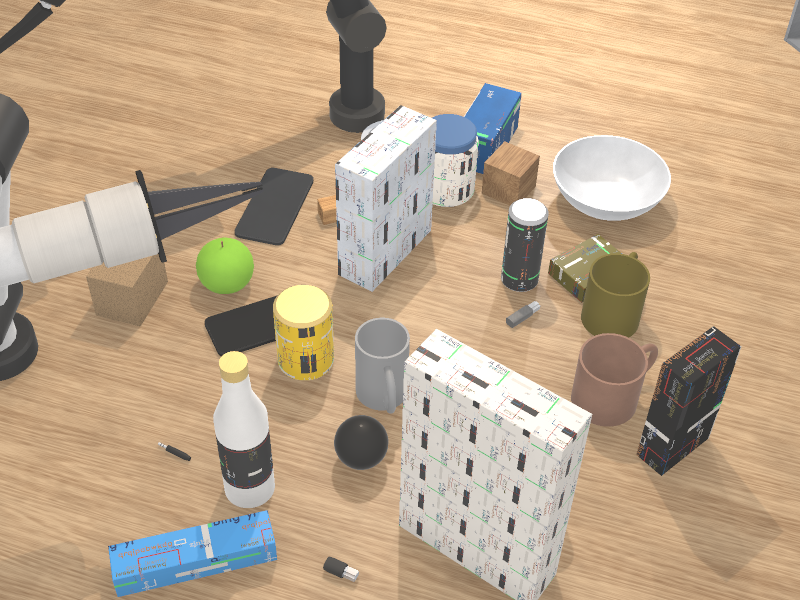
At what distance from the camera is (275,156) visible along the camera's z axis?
5.926ft

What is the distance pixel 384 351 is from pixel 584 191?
0.469 meters

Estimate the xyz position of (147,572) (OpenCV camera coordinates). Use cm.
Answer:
(-27.6, 29.7, 126.0)

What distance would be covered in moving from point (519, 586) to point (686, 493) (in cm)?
26.1

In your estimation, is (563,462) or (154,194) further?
(154,194)

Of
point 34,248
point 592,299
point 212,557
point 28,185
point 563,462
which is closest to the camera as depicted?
point 563,462

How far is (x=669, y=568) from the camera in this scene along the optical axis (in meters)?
1.317

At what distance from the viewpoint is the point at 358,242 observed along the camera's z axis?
5.104 ft

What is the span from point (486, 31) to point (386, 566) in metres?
1.091

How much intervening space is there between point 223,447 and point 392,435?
242 mm

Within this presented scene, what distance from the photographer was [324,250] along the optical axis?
5.458ft

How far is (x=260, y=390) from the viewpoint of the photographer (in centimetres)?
148.4

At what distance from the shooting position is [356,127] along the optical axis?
1.838m

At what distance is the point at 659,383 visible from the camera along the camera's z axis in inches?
51.93

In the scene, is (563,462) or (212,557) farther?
(212,557)

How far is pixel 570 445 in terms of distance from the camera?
1.077m

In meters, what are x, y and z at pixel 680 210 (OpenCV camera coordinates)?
(0.422, -0.135, 1.737)

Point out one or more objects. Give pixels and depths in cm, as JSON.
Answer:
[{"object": "box", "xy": [687, 399], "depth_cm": 129.9}, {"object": "jar", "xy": [454, 160], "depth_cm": 166.0}]
